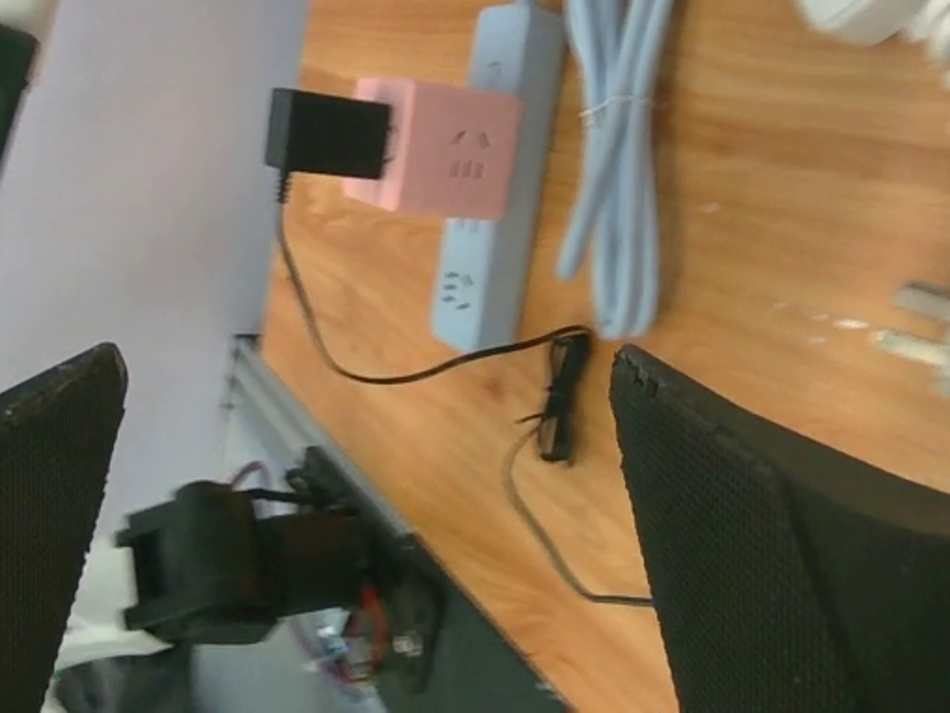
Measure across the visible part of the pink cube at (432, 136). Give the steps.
Physical span ≈ 5.8 cm
Opposite edges: (421, 213), (441, 84)
Span in the image = √((441 − 421)² + (213 − 84)²) = 131 px
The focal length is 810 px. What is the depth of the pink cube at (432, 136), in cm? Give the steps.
Depth = focal length × physical span ÷ span in the image = 810 × 5.8 ÷ 131 = 35.9 cm
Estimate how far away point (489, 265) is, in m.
0.394
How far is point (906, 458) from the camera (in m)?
0.244
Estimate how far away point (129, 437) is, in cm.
77.5
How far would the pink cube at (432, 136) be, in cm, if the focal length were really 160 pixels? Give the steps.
Depth = focal length × physical span ÷ span in the image = 160 × 5.8 ÷ 131 = 7.1 cm
